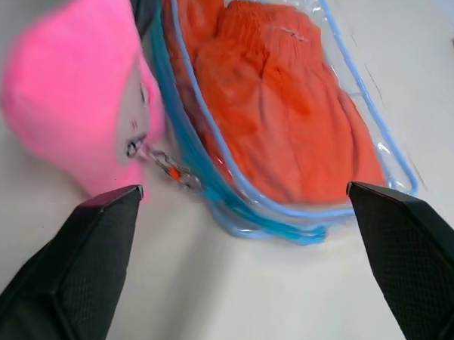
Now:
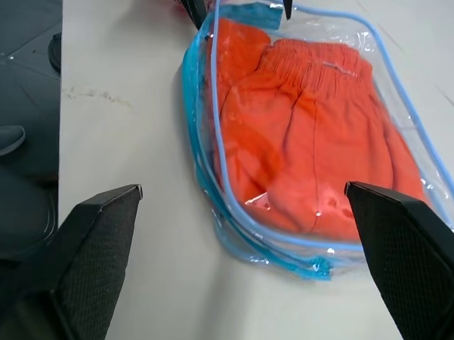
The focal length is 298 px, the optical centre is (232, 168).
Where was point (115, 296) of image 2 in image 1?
on the gripper
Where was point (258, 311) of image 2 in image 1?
out of view
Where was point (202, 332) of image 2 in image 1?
out of view
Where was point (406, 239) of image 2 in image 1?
on the gripper
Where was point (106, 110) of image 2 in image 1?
out of view
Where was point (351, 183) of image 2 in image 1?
on the gripper
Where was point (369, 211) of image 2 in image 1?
on the gripper
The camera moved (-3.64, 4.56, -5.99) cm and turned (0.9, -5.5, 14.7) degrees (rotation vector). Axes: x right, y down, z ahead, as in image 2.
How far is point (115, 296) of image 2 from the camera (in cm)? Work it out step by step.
In image 1: it moves with the camera, so can't triangulate
Estimated depth ≈ 7.8 cm
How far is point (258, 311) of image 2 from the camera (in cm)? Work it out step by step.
In image 1: out of view, so can't triangulate
Estimated depth ≈ 16.3 cm
